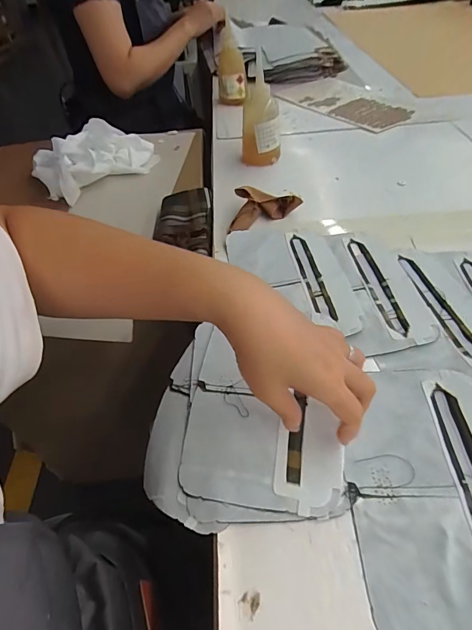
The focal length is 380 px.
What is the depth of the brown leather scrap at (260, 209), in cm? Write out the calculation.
Endpoints: (227, 232), (302, 200)
Real size ≈ 11.4 cm
Size in the image = √((302 - 227)² + (232 - 200)²) = 82 px
Distance from the camera = focal length · real size / size in the image = 380 · 11.4 / 82 = 52.8 cm
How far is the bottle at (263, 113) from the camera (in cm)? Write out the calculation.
Endpoints: (259, 46), (259, 166)
Real size ≈ 19.3 cm
Size in the image = 166 - 46 = 120 px
Distance from the camera = focal length · real size / size in the image = 380 · 19.3 / 120 = 61.1 cm
